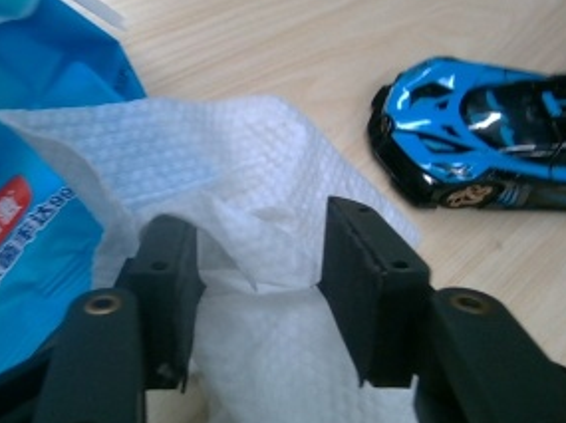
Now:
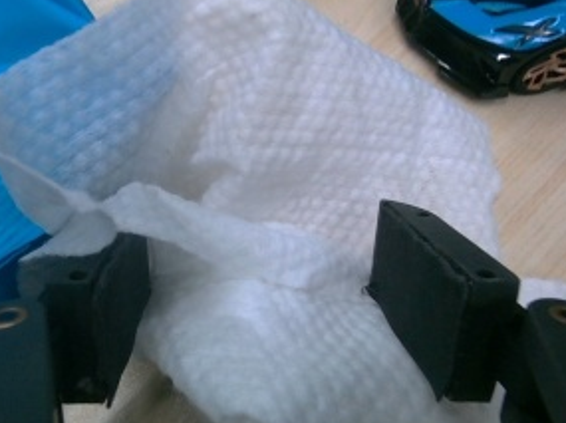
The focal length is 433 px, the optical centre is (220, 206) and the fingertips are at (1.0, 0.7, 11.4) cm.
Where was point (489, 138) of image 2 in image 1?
[420, 237]
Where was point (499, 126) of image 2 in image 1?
[428, 229]
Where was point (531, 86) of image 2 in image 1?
[452, 204]
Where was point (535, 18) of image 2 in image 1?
[458, 161]
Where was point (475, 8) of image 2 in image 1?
[421, 144]
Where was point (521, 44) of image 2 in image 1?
[447, 178]
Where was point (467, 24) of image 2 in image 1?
[414, 155]
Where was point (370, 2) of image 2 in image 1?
[349, 117]
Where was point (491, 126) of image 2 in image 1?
[423, 228]
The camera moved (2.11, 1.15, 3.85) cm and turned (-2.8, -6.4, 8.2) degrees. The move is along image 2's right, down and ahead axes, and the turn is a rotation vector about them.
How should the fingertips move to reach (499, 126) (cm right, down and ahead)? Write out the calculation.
In image 1: (428, 229)
Lens distortion: small
Corrected for the turn = (428, 229) rotated by (2.8, 6.4, -8.2) degrees = (491, 173)
Disparity in y = 173 - 126 = 47 px
Pixels from centre = 173 - 206 = -33 px
Depth = (focal length * move down - pixels from centre * move ahead) / disparity = (433 * 1.15 - (-33) * 3.85) / 47 = (497.95 - (-127.05)) / 47 = 625 / 47 = 13.3 cm
Right of the camera = (x - centre x) * depth / focal length = (499 - 220) * 13.3 / 433 = 8.6 cm
Down from the camera = (y - centre y) * depth / focal length = (126 - 206) * 13.3 / 433 = -2.5 cm
From the fingertips = (right, down, depth) - fingertips = (8.6, -2.5, 13.3) - (1.0, 0.7, 11.4) = (7.6, -3.2, 1.9) cm
Between the fingers? no
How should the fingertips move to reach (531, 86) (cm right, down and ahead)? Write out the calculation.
In image 1: (452, 204)
Lens distortion: small
Corrected for the turn = (452, 204) rotated by (2.8, 6.4, -8.2) degrees = (515, 143)
Disparity in y = 143 - 86 = 57 px
Pixels from centre = 143 - 206 = -63 px
Depth = (focal length * move down - pixels from centre * move ahead) / disparity = (433 * 1.15 - (-63) * 3.85) / 57 = (497.95 - (-242.55)) / 57 = 740.5 / 57 = 13.0 cm
Right of the camera = (x - centre x) * depth / focal length = (531 - 220) * 13.0 / 433 = 9.3 cm
Down from the camera = (y - centre y) * depth / focal length = (86 - 206) * 13.0 / 433 = -3.6 cm
From the fingertips = (right, down, depth) - fingertips = (9.3, -3.6, 13.0) - (1.0, 0.7, 11.4) = (8.3, -4.3, 1.6) cm
Between the fingers? no
